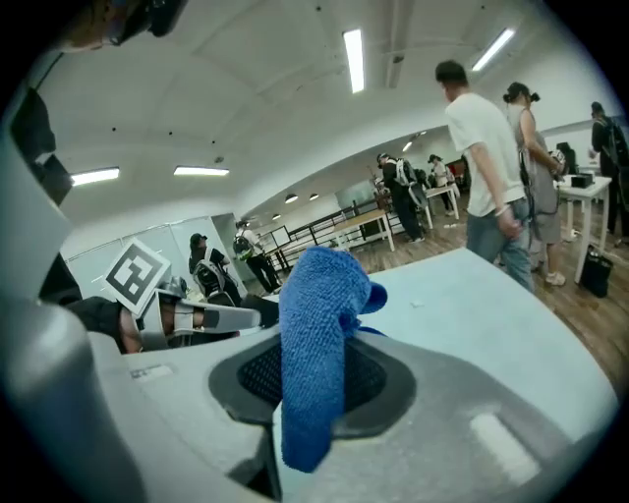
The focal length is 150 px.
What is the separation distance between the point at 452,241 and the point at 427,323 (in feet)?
8.160

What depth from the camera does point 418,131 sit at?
7.844 feet

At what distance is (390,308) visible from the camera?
0.396m

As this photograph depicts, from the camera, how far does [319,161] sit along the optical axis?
322.3cm

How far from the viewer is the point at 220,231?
4151mm

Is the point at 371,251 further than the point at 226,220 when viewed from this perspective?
No

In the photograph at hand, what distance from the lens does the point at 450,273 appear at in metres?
0.397

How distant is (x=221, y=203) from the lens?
376.0 cm

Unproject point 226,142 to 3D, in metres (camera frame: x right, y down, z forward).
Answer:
(-2.091, -2.568, 2.663)

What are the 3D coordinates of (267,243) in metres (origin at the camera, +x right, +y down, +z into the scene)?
(-1.241, -0.254, 3.668)

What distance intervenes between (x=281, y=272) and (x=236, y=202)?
8.540 feet

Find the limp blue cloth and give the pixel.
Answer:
(314, 334)

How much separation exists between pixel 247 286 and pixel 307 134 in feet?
14.725

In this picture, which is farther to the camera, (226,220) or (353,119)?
(226,220)

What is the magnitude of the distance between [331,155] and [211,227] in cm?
348.0

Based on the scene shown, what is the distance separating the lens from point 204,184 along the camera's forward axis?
10.837ft

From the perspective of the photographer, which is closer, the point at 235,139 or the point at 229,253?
the point at 235,139

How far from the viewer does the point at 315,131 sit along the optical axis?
9.629ft
